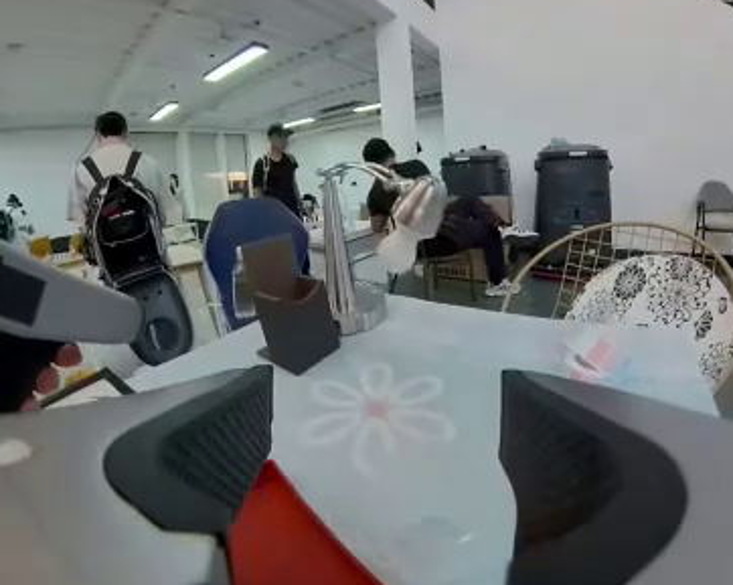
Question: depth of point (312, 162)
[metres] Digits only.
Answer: 5.22

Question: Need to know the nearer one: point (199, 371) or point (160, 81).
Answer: point (199, 371)

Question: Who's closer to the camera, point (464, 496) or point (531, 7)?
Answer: point (464, 496)

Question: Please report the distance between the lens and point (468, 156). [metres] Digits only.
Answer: 2.17

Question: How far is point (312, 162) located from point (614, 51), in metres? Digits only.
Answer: 4.81

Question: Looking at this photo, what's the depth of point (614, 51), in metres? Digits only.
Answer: 1.59

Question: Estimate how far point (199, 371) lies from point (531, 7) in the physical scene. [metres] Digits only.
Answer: 3.48

